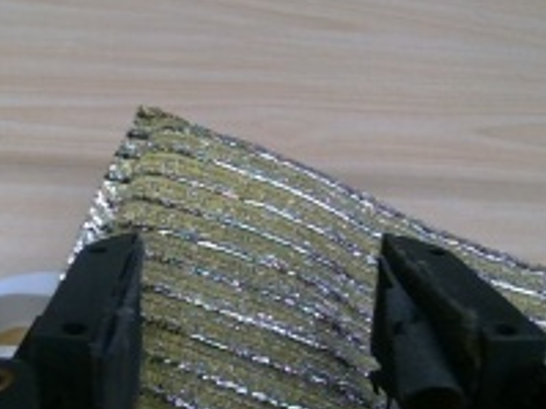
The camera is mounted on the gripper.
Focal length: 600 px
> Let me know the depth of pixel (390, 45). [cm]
25.4 cm
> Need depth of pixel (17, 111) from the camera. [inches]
7.4 in
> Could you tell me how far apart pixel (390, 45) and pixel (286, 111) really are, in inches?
2.6 in
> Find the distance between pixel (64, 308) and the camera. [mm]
73 mm
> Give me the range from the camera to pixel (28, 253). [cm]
15.8 cm
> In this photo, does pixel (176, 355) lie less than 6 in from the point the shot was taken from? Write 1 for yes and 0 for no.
1
